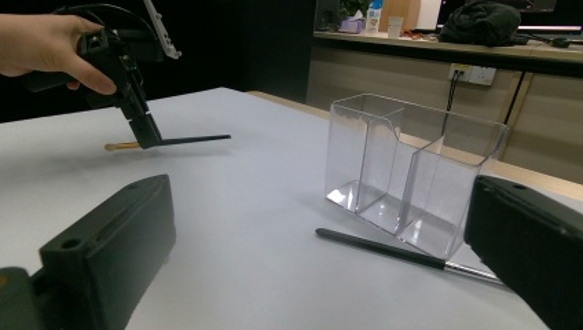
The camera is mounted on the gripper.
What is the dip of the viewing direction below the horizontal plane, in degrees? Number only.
27
